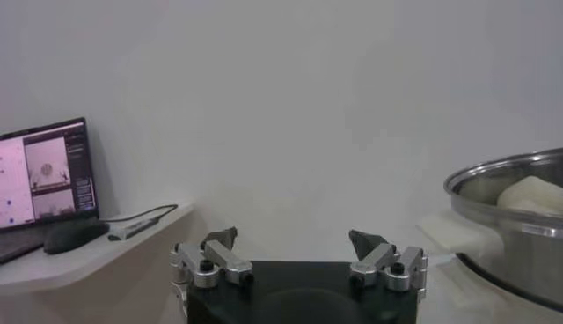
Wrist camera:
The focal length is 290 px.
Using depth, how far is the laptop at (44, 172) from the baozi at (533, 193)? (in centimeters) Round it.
98
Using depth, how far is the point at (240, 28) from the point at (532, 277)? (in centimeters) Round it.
65
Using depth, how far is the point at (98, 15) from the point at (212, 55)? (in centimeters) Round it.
32
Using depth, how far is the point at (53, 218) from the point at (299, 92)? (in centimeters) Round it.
68
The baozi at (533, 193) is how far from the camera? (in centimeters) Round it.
35
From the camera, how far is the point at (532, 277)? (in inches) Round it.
9
